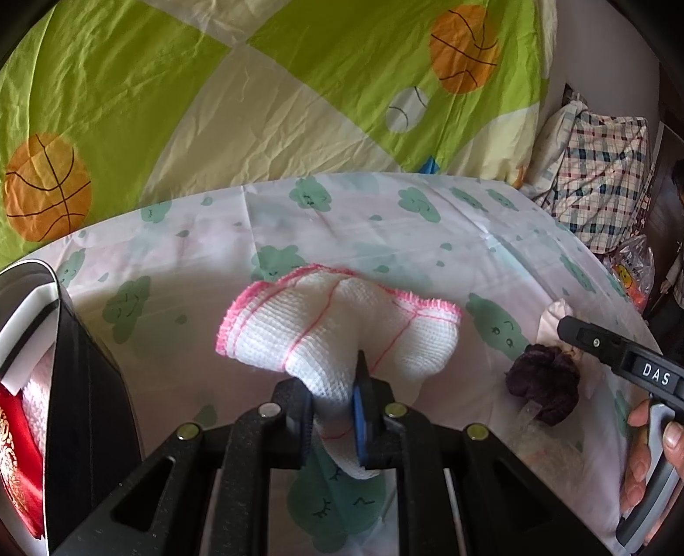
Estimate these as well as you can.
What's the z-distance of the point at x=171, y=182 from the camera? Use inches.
9.8
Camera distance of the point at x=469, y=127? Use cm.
33.7
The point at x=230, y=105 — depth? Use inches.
8.6
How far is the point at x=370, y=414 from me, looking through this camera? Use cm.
7.6
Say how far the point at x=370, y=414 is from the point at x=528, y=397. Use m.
0.107
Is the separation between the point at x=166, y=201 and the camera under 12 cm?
No
